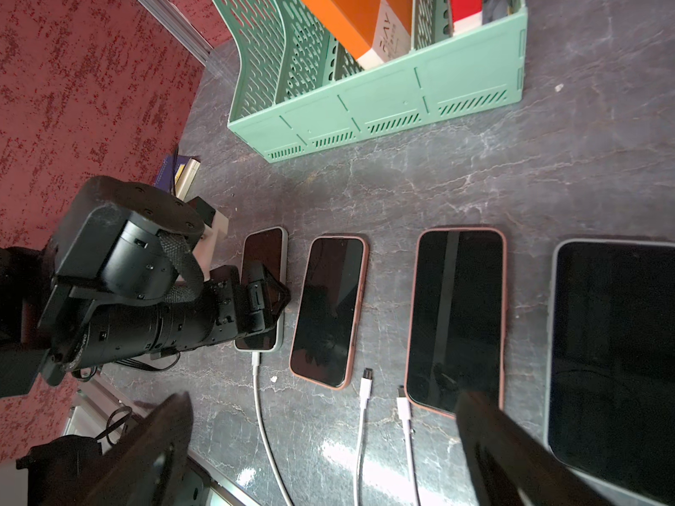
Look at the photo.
Pixel [564, 112] is how far from the camera? A rough figure will do.
Answer:
27 cm
Quick one: depth of pixel [211, 421]? A rough figure will do.
Answer:
36 cm
From where this photo was taken, how far away is pixel [418, 320]? A rough figure will do.
Answer:
27 cm
